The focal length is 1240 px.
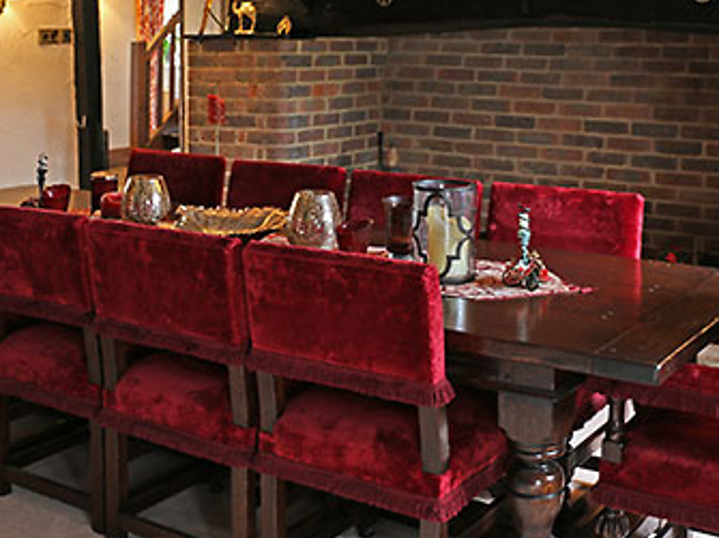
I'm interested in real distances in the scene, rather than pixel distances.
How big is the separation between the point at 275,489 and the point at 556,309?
83 cm

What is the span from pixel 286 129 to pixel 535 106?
124cm

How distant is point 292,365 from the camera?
9.57 feet

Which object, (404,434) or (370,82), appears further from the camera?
(370,82)

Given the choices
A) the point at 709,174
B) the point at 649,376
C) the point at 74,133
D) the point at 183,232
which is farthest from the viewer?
the point at 74,133

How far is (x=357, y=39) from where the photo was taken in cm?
621

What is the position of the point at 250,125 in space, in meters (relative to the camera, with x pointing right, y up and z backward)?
(-0.52, 0.69, -5.94)

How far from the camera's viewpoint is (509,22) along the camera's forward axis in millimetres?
5383

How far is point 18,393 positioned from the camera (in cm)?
362

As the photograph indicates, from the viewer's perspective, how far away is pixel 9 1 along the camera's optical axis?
24.1ft

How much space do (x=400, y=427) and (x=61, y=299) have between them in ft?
3.68

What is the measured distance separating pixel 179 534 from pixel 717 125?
11.3 ft

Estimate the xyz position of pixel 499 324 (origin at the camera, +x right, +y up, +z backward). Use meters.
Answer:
(0.32, -0.13, -2.90)

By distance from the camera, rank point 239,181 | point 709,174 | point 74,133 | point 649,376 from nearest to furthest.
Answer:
point 649,376 → point 239,181 → point 709,174 → point 74,133

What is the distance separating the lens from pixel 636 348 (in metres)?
2.70

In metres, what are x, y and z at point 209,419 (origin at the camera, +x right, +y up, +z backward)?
(-0.38, -0.38, -3.16)

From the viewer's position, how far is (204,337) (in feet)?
10.2

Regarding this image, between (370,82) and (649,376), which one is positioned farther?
(370,82)

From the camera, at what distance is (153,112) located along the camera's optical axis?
33.8 feet

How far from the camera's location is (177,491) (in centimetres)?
366

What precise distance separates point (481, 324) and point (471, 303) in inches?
9.0

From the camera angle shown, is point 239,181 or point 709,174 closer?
point 239,181

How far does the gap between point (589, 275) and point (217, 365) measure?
1063 mm
